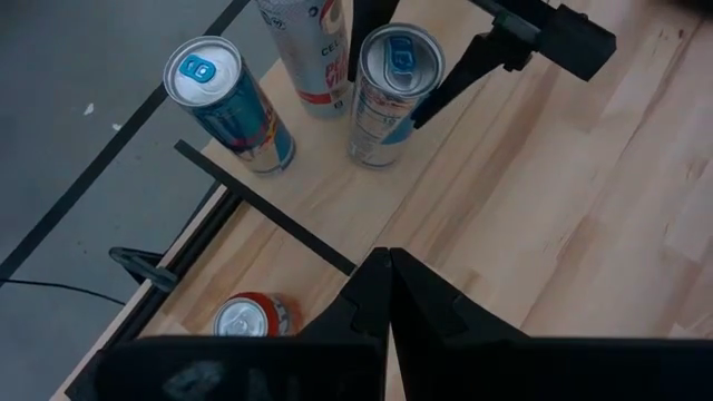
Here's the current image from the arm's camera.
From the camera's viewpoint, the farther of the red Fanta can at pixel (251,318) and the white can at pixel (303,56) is the red Fanta can.
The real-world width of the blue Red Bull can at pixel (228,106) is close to 0.050 meters.
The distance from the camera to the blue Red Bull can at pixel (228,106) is 0.231 meters.
